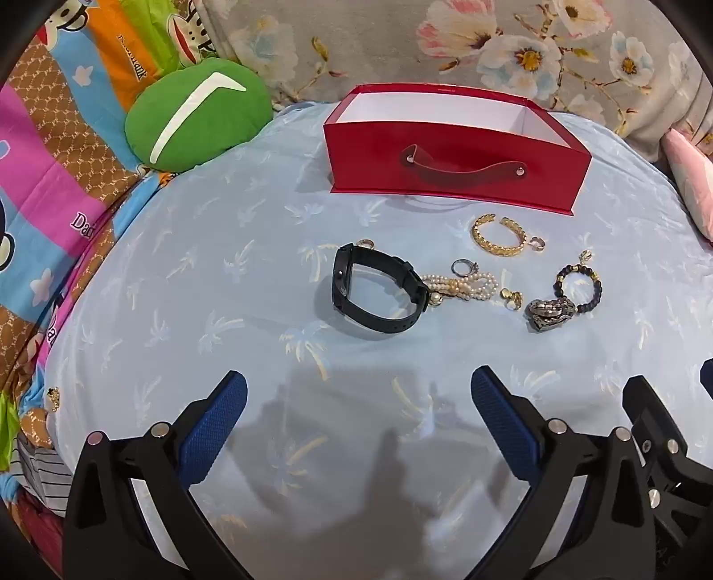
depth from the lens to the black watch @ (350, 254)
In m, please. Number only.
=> 0.209
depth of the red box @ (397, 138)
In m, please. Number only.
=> 0.259
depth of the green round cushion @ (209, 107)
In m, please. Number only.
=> 0.443
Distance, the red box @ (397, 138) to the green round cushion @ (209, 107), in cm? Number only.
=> 47.8
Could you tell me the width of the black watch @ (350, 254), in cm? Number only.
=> 7.3
